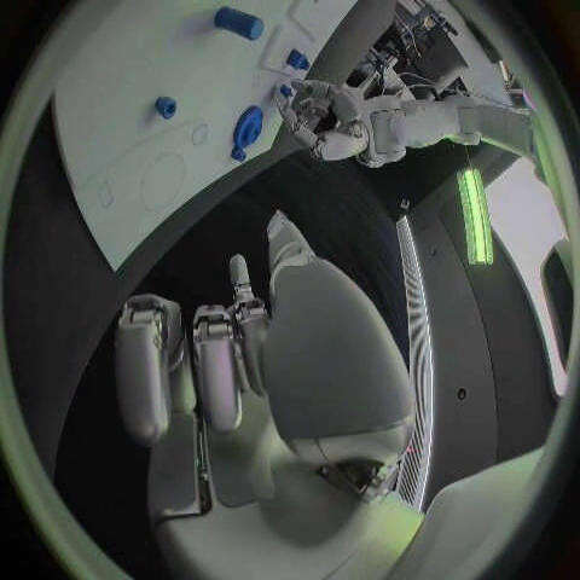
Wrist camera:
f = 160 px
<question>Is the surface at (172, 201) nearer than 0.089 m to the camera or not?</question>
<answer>No.</answer>
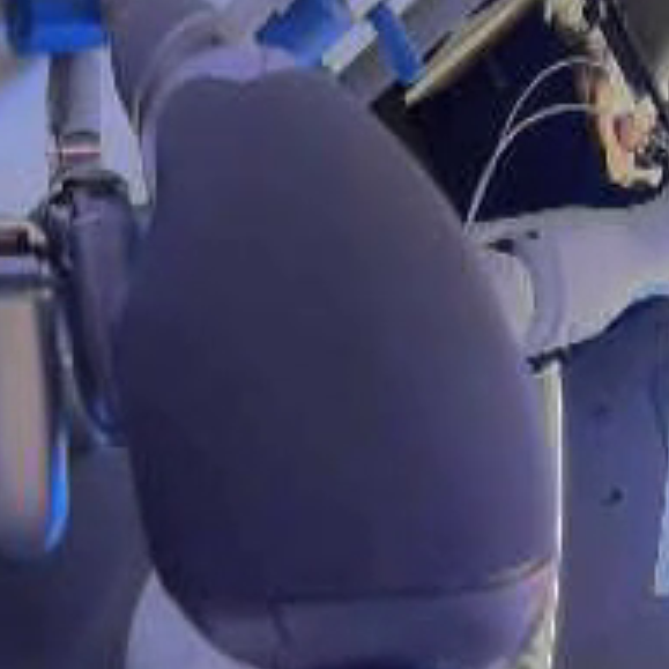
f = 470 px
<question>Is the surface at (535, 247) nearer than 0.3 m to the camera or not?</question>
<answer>No.</answer>
